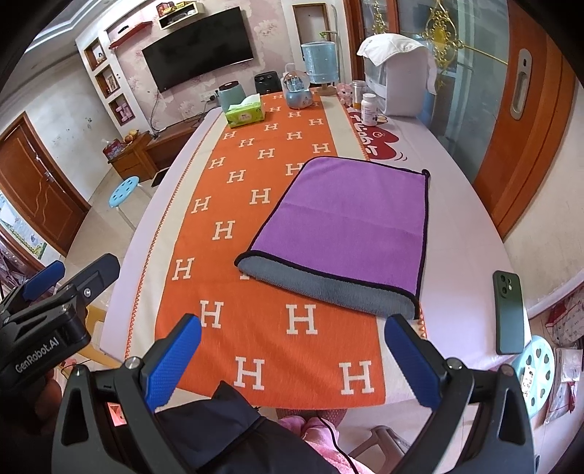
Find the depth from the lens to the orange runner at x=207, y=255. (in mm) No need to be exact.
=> 412
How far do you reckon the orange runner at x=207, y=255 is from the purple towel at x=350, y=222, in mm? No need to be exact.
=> 278
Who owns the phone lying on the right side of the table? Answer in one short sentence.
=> I can't tell from the photo who owns the phone.
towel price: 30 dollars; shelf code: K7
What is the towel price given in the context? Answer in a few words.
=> 30 dollars
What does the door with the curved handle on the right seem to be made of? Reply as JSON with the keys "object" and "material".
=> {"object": "door", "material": "wood"}
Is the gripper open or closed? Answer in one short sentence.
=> The gripper is open.
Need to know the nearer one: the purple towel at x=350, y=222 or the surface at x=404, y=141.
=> purple towel at x=350, y=222
